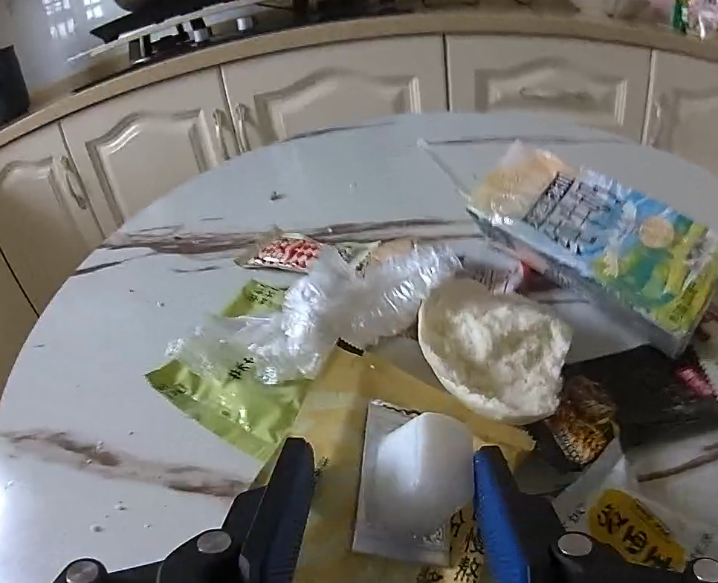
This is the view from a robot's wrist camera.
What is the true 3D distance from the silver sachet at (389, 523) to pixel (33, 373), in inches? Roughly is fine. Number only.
10

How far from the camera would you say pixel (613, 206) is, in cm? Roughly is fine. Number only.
21

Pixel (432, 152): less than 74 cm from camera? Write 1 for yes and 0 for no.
1

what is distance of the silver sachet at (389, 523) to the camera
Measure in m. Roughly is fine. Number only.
0.11

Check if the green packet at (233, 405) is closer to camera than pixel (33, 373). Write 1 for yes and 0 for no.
1

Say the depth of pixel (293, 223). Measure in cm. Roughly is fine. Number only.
33

